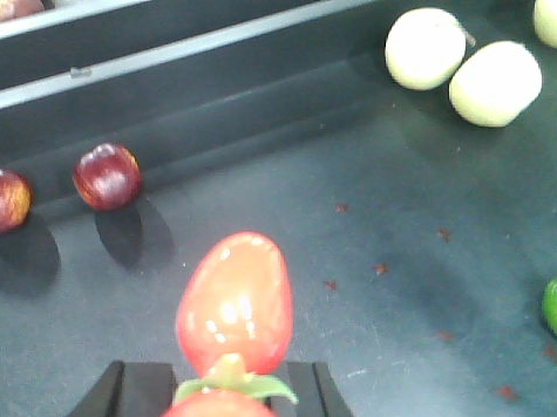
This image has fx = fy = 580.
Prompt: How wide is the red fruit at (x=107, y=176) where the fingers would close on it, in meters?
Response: roughly 0.061 m

